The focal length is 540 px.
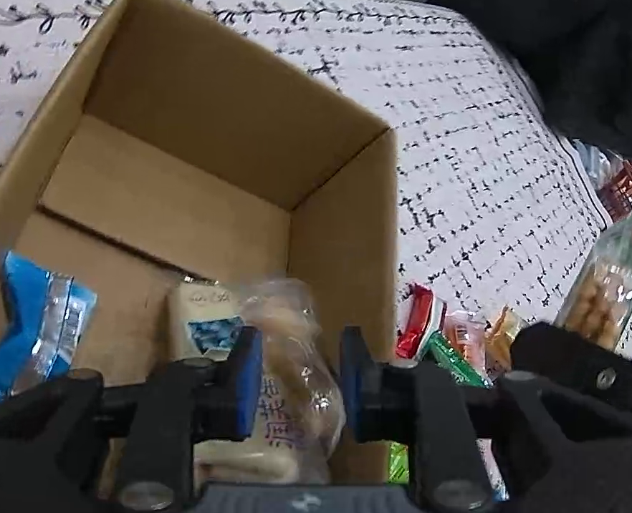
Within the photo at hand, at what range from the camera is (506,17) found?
2.157 ft

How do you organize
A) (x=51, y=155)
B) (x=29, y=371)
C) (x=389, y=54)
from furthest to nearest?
(x=389, y=54) → (x=51, y=155) → (x=29, y=371)

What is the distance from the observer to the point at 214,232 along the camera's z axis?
11.34 inches

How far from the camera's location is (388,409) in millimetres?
99

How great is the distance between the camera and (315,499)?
6.3 cm

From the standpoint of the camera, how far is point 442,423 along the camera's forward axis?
82 mm

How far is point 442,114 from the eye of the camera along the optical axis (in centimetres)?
52.0

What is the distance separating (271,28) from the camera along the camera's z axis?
40.4 centimetres

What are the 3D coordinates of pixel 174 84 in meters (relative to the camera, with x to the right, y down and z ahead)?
(-0.072, -0.086, 0.253)

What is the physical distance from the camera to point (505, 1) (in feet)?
2.141

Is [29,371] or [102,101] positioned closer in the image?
[29,371]

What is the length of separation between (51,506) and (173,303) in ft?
0.613

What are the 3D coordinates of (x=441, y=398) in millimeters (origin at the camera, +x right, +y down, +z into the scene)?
(22, 25, 90)

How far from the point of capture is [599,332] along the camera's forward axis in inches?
5.82

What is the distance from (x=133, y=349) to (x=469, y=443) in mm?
194

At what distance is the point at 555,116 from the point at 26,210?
685mm

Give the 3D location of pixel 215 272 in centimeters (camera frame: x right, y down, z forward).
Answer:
(-5.3, 0.9, 27.7)

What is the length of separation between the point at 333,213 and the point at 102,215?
0.120 meters

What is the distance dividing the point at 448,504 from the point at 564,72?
730mm

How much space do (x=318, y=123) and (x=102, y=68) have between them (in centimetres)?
11.6

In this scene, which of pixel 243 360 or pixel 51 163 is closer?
pixel 243 360

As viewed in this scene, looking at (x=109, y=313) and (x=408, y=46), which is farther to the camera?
(x=408, y=46)

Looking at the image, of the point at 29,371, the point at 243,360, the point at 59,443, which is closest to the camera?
the point at 59,443
